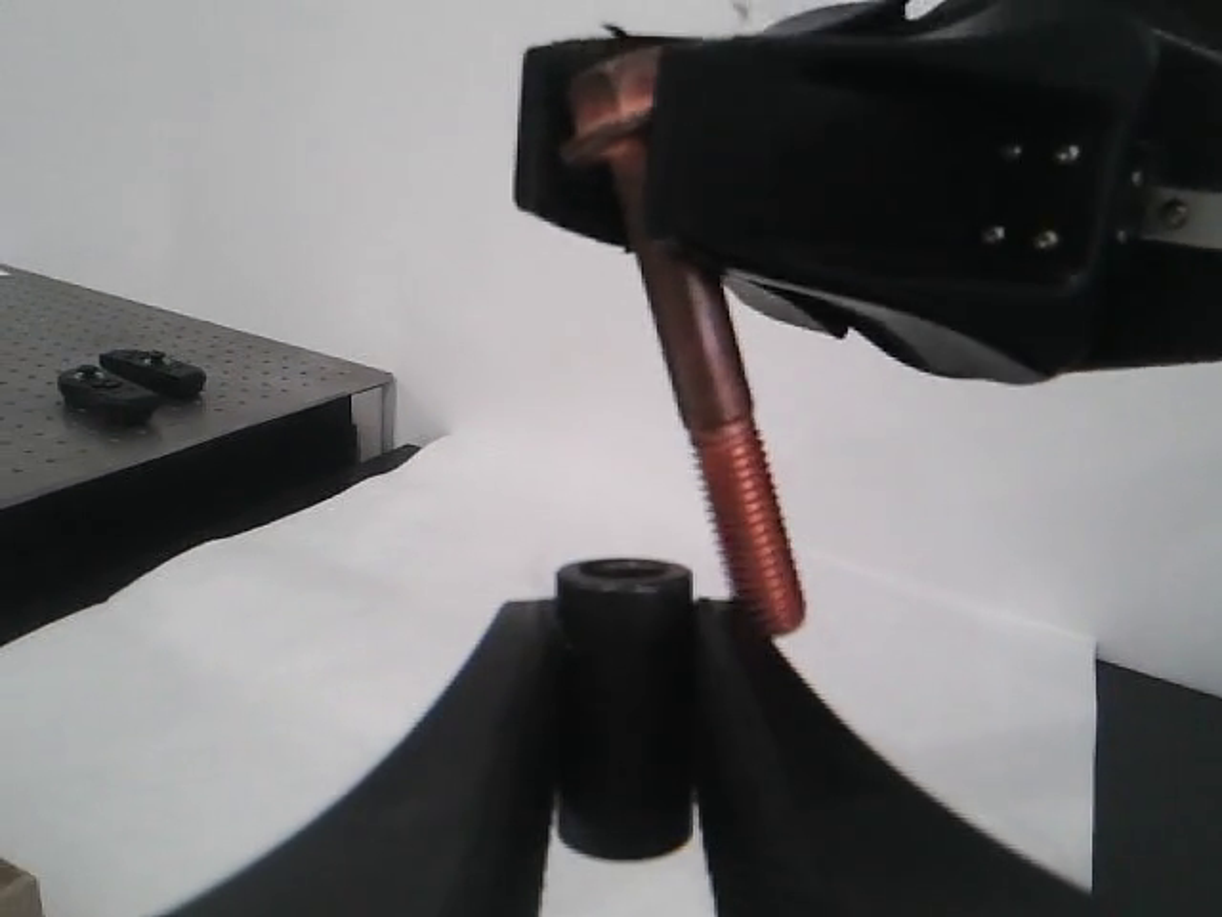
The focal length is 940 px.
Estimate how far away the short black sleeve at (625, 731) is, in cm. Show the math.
True size: about 3.4 cm
Edges: (625, 558), (625, 860)
Size in pixels = 860 - 558 = 302 px
Depth = focal length * true size / size in pixels = 940 * 3.4 / 302 = 10.6 cm
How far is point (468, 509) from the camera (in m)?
0.770
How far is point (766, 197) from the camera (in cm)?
12.1
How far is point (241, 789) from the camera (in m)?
0.466
